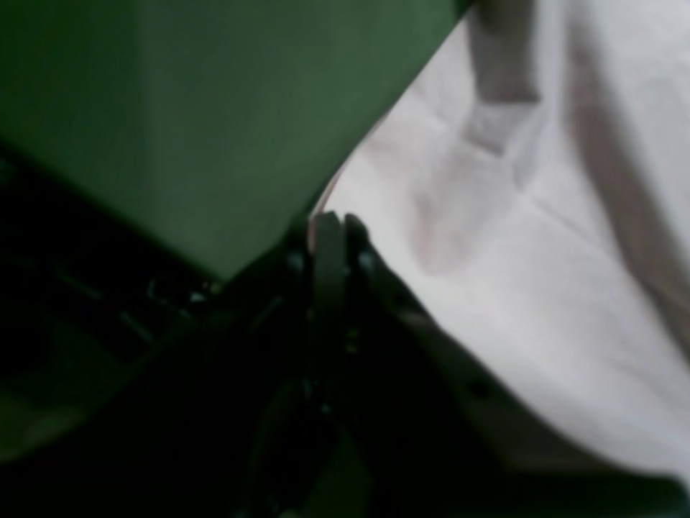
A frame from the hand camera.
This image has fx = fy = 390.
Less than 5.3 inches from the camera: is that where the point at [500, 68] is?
Nope

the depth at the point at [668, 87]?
~22.5 centimetres

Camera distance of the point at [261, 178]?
~17.4 centimetres

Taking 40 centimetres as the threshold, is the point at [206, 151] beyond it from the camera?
Nope

